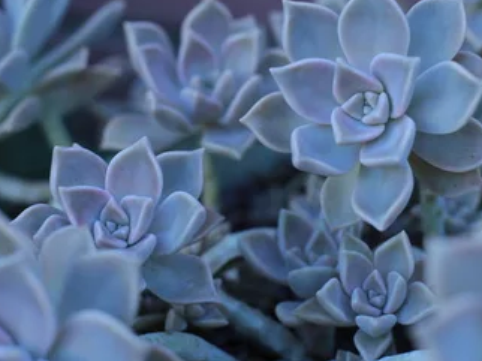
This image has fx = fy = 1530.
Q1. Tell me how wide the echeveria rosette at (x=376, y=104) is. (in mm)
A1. 76

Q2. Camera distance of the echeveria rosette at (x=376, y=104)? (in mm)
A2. 473

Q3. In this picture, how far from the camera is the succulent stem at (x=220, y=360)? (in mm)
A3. 482

